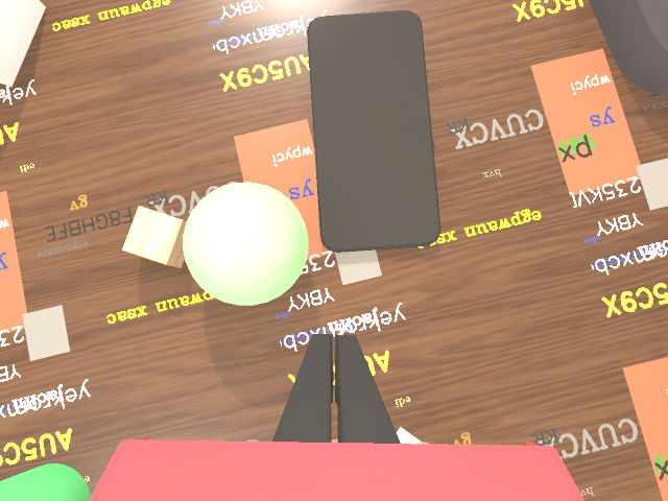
closer to TCP (the block at 157,237/the ball)	the ball
the phone lateral side relative to the gripper	right
wrist cam up-down from the gripper axis to the phone	0.05 meters up
fingertip distance (the spot at pixel 61,60)	0.27 meters
the phone approach depth from the fingertips	0.16 meters
TCP to the spot at pixel 541,341 along tool axis	0.10 meters
the spot at pixel 655,248 left-right relation to gripper	right
